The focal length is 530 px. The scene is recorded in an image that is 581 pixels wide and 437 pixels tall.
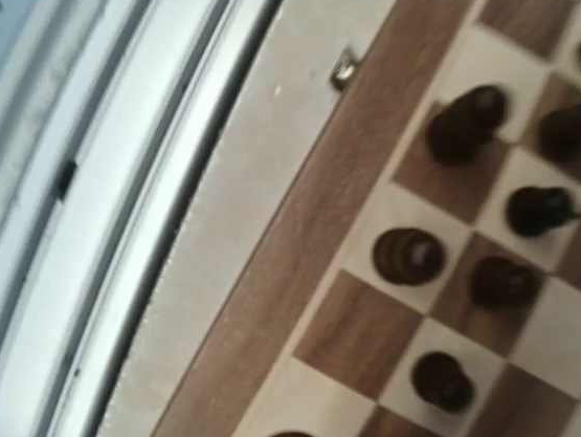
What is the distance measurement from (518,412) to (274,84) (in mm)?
138

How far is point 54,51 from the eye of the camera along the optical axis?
0.191 metres

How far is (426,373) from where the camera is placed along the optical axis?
147 millimetres

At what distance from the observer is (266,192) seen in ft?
0.612

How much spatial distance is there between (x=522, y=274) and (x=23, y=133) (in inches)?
6.98

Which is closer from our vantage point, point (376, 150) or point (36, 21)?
point (376, 150)

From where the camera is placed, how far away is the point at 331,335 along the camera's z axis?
0.519 feet

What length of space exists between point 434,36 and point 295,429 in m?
0.131

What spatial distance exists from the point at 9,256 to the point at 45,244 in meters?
0.015

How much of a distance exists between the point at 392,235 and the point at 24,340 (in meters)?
0.139

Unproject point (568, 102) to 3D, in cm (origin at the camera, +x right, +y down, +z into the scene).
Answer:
(9.1, -3.8, 16.1)

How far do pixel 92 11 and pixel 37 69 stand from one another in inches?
1.22

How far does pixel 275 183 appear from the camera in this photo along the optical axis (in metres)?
0.187

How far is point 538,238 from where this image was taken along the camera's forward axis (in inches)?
6.20

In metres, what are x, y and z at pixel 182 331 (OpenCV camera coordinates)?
(-0.038, 0.040, 0.184)

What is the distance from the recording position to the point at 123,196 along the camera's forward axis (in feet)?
0.616

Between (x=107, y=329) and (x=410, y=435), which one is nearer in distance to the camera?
(x=410, y=435)

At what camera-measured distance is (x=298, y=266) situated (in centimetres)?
16.0

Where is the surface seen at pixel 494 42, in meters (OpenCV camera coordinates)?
(0.067, -0.058, 0.164)

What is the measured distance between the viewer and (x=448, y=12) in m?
0.165

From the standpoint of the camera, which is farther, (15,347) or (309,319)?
(15,347)
